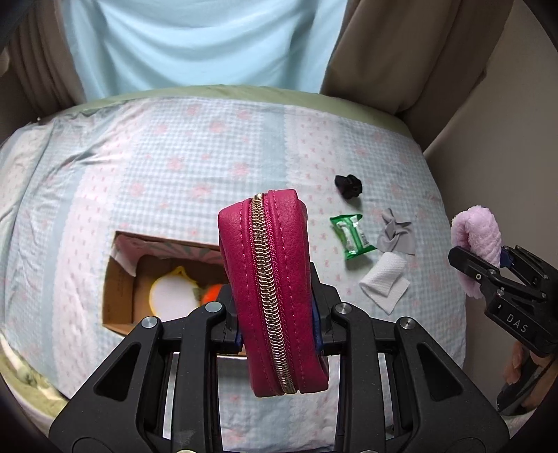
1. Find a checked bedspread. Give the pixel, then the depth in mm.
(174, 156), 490mm
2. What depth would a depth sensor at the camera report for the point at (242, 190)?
479mm
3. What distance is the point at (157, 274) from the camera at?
362mm
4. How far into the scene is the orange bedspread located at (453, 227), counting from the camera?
Orange bedspread not found
